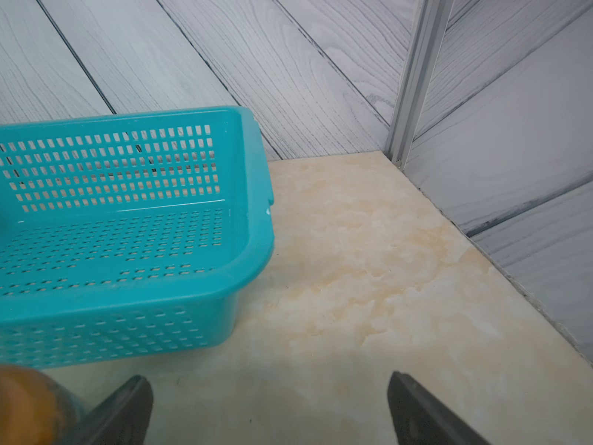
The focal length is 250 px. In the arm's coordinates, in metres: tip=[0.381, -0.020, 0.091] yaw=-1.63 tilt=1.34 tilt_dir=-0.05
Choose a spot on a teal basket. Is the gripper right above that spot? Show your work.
Teal basket: at (96, 234)
Where the gripper would land: (278, 441)
Error right in the image ~ -0.208 m
Error up in the image ~ 0.182 m
Image right, in the arm's axes = (cos(yaw), sin(yaw)) = (cos(-1.63), sin(-1.63)) = (-0.059, -0.998)
Image up, in the arm's axes = (-sin(yaw), cos(yaw)) = (0.998, -0.059)
Move = error right * image right + error up * image up = -0.208 * (-0.059, -0.998) + 0.182 * (0.998, -0.059) = (0.194, 0.197) m
New position = tip + move = (0.381, -0.020) + (0.194, 0.197) = (0.575, 0.177) m
Length of the move = sqrt(0.194**2 + 0.197**2) = 0.276 m
Lined up (within 0.02 m)? 0.276 >= 0.02, so no
